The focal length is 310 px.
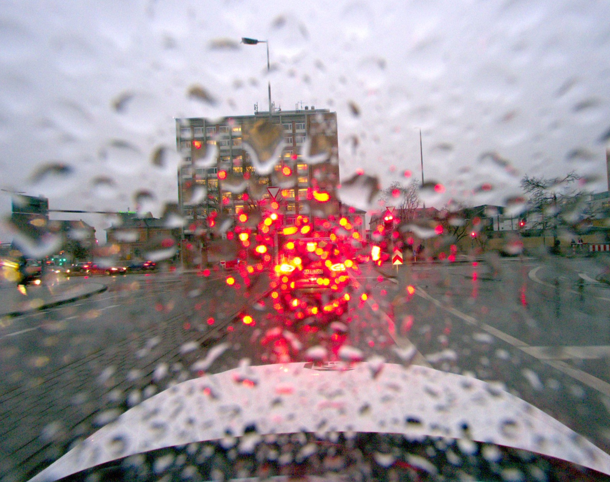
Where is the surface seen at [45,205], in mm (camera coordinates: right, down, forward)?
(-17831, -2394, 22500)

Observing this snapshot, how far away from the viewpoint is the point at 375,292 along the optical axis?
15061 millimetres

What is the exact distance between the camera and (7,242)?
63.1m

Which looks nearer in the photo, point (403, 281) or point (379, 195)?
point (403, 281)

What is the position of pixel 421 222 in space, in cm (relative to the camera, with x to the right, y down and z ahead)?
(577, -89, 1464)

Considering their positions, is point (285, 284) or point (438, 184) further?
point (438, 184)

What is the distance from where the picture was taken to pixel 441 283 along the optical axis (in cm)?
1421

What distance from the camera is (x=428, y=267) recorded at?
1443 cm

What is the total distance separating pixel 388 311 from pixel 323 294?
8.38 metres

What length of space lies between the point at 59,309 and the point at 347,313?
918 centimetres

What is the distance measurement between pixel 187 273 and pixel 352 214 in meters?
19.7

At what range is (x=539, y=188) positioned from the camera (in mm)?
46560

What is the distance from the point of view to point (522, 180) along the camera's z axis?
1819 inches

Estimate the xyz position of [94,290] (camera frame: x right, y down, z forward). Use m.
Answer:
(-10.14, 2.36, 15.56)

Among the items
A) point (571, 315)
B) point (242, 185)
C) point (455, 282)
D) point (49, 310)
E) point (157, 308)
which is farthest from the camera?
point (242, 185)

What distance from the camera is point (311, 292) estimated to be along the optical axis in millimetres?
7607

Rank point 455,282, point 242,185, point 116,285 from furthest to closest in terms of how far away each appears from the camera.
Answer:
1. point 116,285
2. point 242,185
3. point 455,282

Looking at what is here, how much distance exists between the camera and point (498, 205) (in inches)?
2750

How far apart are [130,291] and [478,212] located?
58808mm

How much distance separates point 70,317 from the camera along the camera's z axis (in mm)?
8335

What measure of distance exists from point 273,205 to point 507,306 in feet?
37.1

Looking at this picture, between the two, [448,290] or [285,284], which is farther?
[448,290]

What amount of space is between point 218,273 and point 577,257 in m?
32.5
